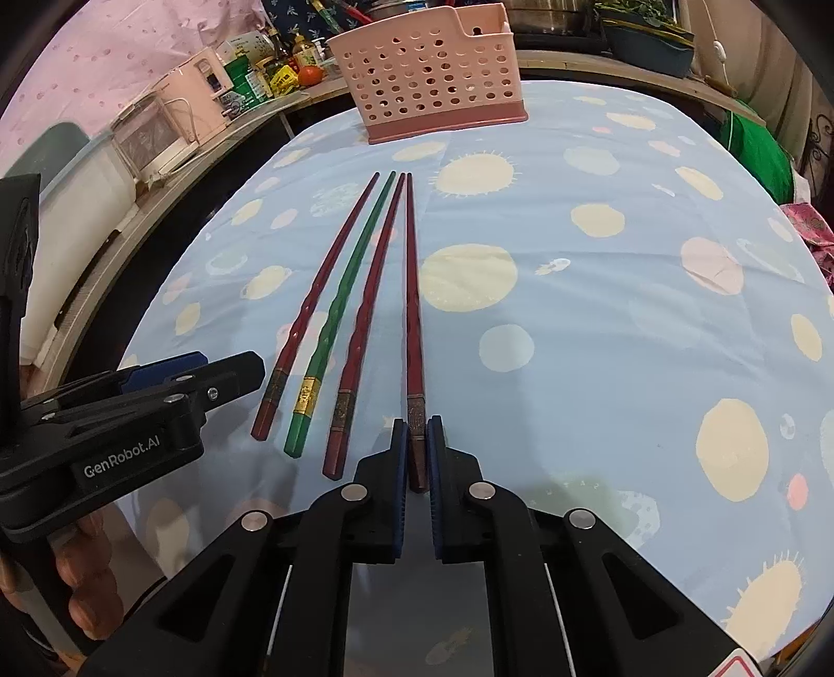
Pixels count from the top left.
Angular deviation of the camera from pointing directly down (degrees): 37
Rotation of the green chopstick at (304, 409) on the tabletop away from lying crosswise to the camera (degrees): 71
